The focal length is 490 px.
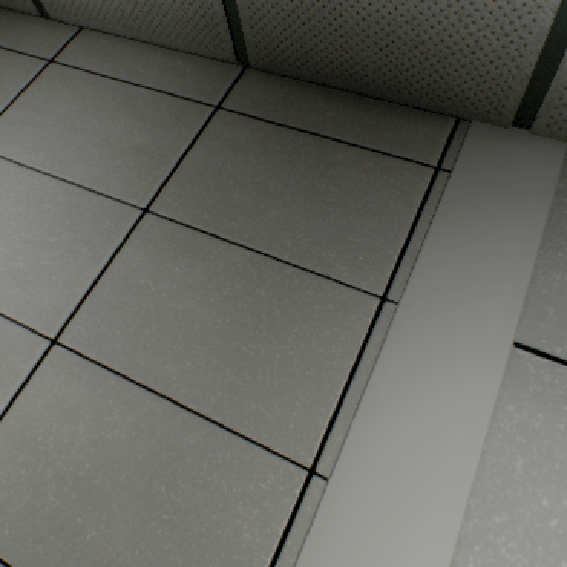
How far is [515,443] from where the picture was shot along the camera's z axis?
118cm

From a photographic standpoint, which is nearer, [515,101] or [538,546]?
[538,546]

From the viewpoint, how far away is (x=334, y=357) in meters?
1.31

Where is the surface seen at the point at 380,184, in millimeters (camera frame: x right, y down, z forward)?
(308, -316, 1532)

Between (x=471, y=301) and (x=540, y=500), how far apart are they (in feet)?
1.57

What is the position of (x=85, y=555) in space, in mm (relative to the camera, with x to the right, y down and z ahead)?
(-461, 628, 1180)

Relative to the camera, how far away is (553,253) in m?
1.37

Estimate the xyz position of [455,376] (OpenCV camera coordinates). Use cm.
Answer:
(43, 23, 123)

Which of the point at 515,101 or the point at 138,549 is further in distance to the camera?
the point at 515,101

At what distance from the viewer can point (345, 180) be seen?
1.56m

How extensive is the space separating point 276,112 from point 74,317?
96 cm

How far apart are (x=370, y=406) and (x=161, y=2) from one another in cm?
155

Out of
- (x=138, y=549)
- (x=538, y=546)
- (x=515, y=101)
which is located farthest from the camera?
(x=515, y=101)

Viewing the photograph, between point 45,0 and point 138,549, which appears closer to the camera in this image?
point 138,549

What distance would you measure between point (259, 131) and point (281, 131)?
8cm

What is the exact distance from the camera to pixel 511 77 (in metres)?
1.38

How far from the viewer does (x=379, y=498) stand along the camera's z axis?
1.13m

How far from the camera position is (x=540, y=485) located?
114 centimetres

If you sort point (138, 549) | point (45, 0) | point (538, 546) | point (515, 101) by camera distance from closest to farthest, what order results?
point (538, 546) → point (138, 549) → point (515, 101) → point (45, 0)

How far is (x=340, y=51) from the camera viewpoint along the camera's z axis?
156 centimetres

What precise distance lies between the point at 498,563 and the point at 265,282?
2.82ft

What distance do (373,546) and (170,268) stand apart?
0.90 meters

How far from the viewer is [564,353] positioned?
1.25 meters
